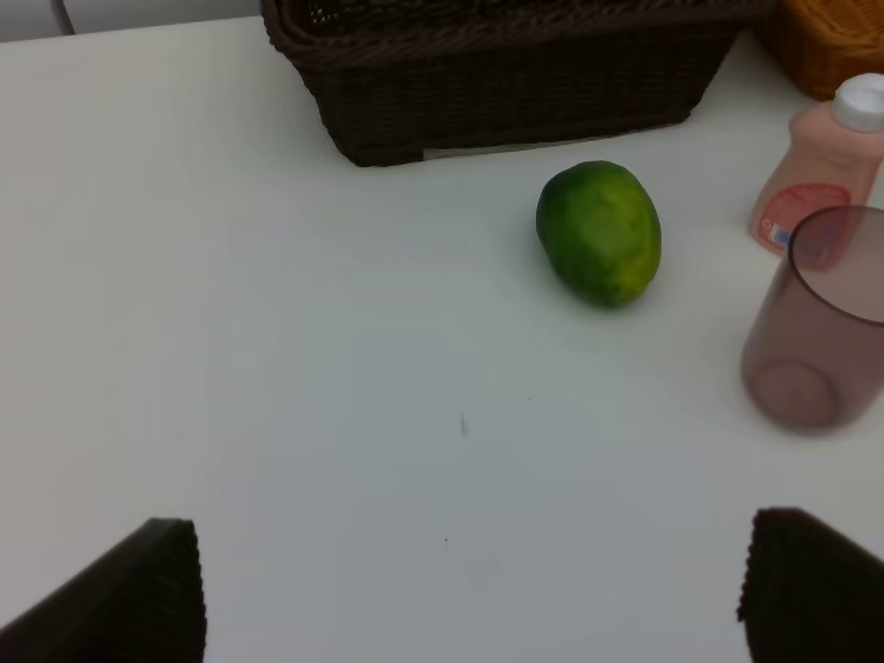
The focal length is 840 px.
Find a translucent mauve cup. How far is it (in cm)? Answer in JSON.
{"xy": [815, 346], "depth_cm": 37.3}
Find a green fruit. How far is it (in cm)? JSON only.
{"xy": [597, 214], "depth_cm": 44.1}
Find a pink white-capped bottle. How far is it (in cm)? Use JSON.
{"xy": [830, 165], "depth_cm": 43.0}
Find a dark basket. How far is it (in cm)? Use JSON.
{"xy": [409, 76], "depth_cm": 47.0}
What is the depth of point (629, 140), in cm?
55.7
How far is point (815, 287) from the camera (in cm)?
40.9
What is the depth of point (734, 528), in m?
0.394
